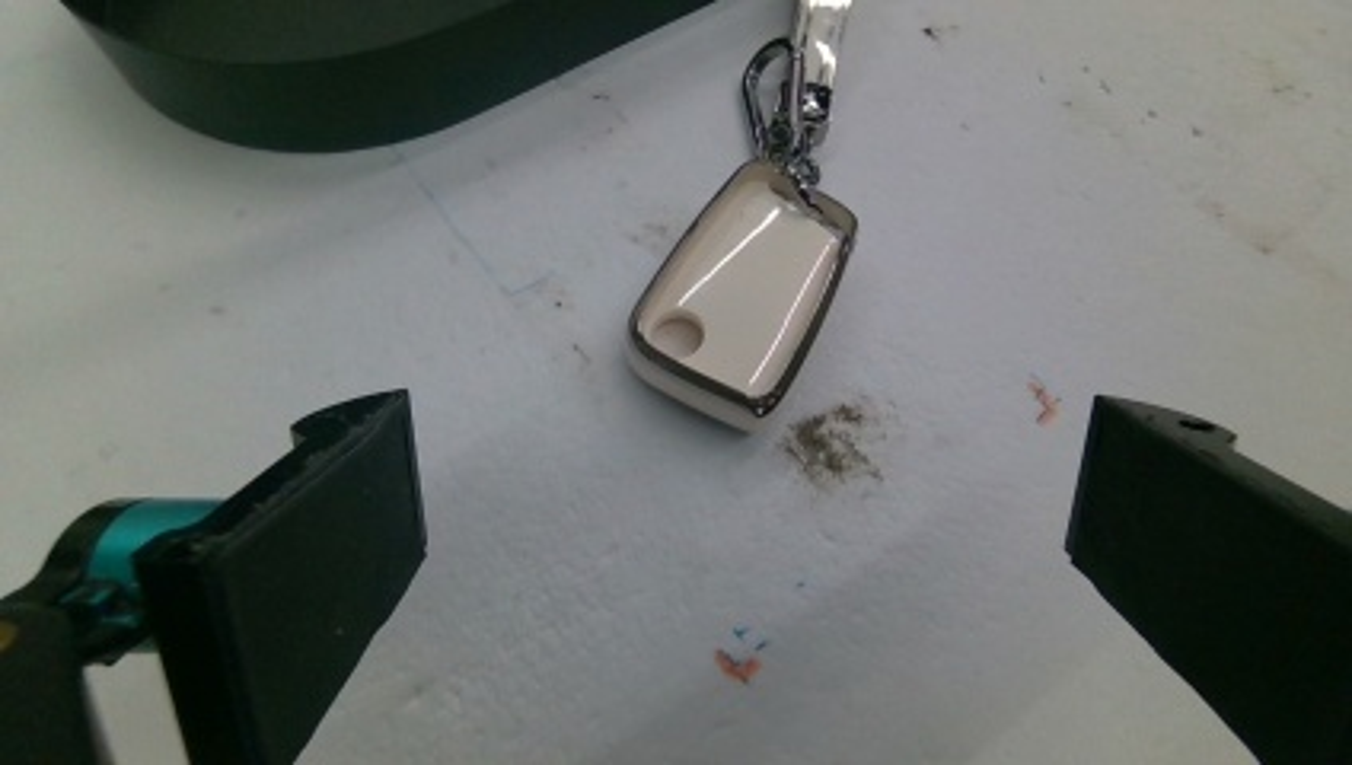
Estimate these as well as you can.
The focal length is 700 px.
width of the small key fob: 3.9 centimeters
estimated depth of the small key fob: 16.5 centimeters
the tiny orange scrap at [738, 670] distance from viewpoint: 14.2 centimeters
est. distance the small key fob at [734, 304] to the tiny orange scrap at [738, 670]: 8.1 centimeters
